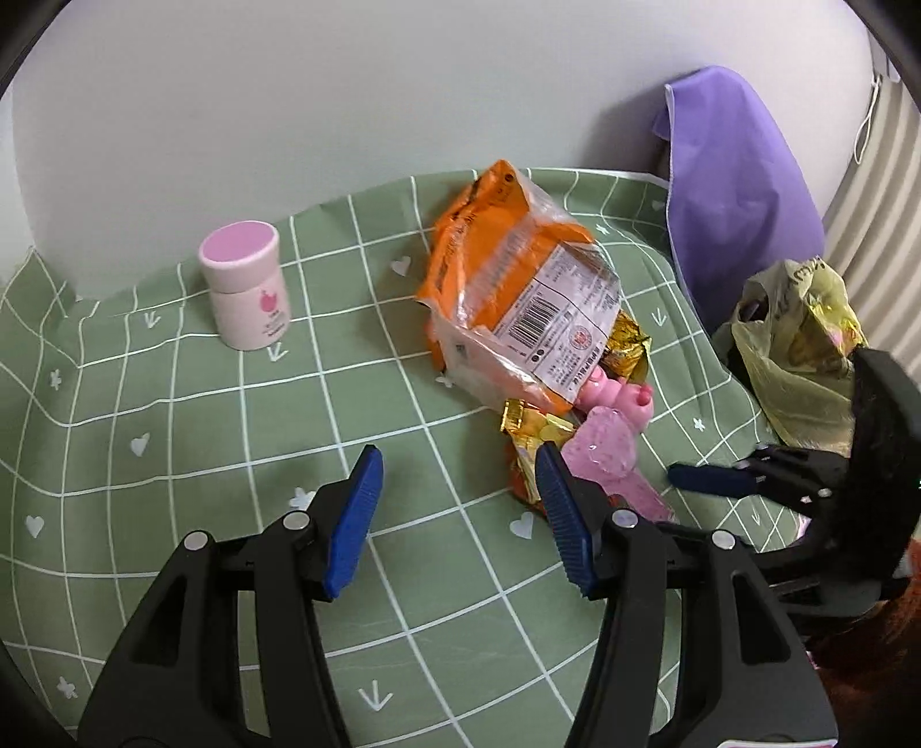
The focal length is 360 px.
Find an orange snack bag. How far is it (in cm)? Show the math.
Location: (519, 289)
Edge pixels: (435, 235), (596, 364)
Span in the image = √((596 - 435)² + (364 - 235)²) = 206 px
Real span ≈ 12.4 cm
Distance = focal length × real span / span in the image = 360 × 12.4 / 206 = 21.7 cm
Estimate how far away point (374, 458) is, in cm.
10.9
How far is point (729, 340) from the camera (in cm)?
28.5
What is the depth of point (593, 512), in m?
0.077
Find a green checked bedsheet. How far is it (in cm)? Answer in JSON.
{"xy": [158, 396], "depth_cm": 15.7}
